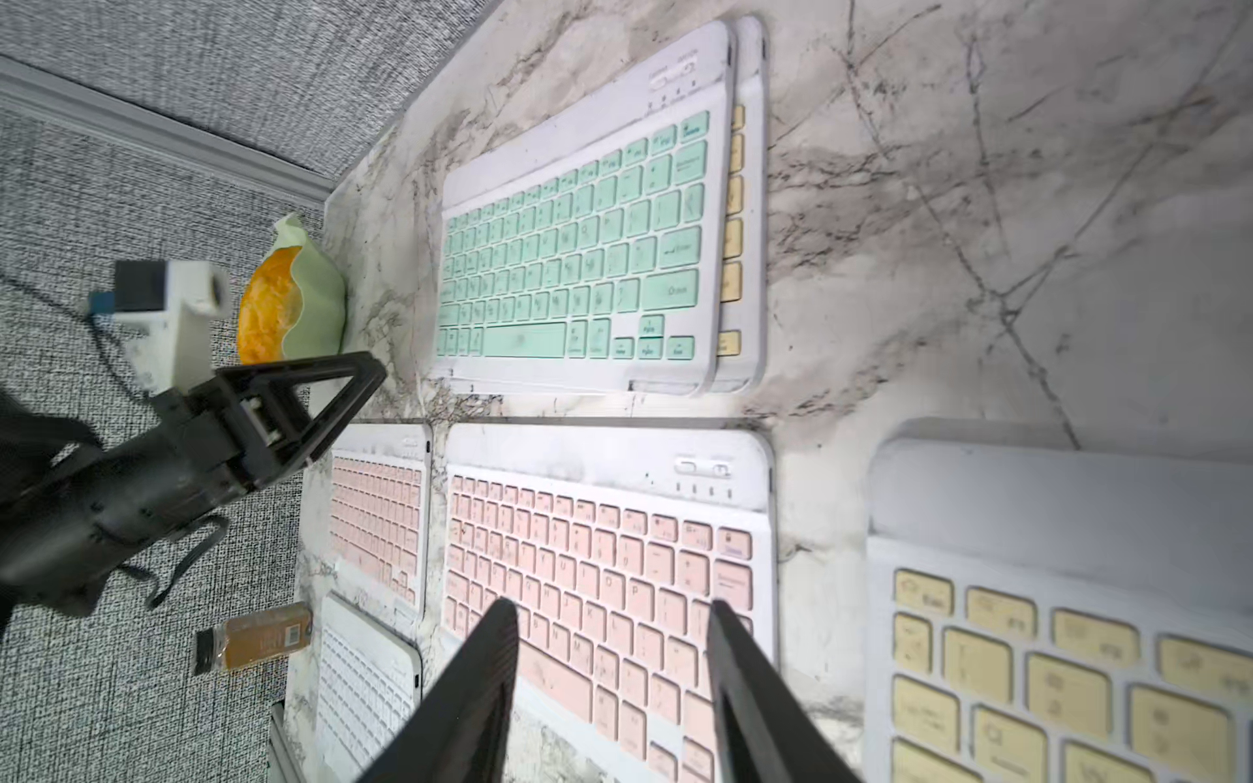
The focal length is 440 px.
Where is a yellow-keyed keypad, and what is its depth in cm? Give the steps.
Pixel: (1067, 691)
Opposite edges: (1059, 724), (1077, 665)
Apparent span = √((1077 - 1059)² + (724 - 665)²) = 62 px
Real span ≈ 1.5 cm
Distance = focal length × real span / apparent span = 440 × 1.5 / 62 = 10.6 cm
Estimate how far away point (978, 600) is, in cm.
12.3
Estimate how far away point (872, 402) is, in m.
0.146
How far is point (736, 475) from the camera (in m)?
0.176
